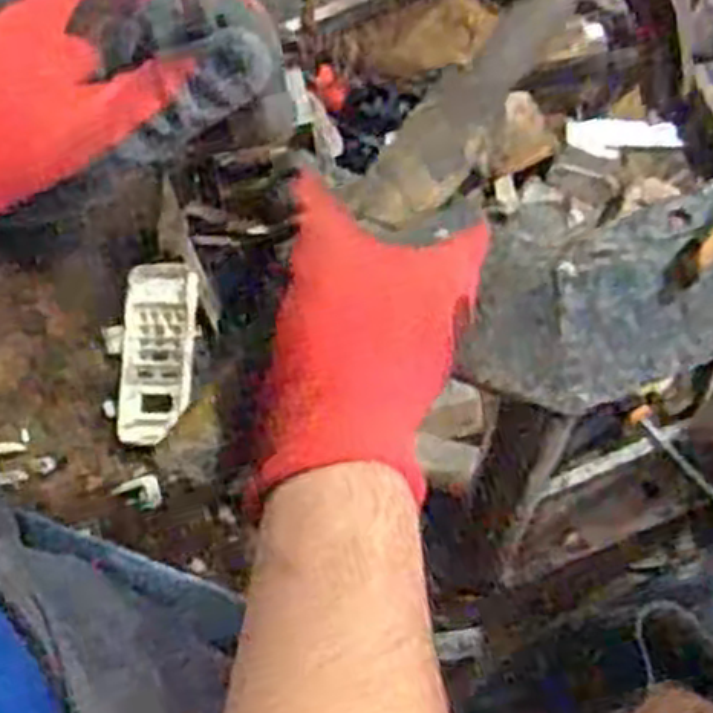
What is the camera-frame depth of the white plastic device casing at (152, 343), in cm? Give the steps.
Edges: (167, 262), (148, 447)
True size across the line of sight ≈ 13.8 cm
Apparent size = √((167 − 148)² + (447 − 262)²) = 186 px
Focal length ≈ 1130 px
Depth = focal length × true size ÷ apparent size = 1130 × 13.8 ÷ 186 = 83.8 cm
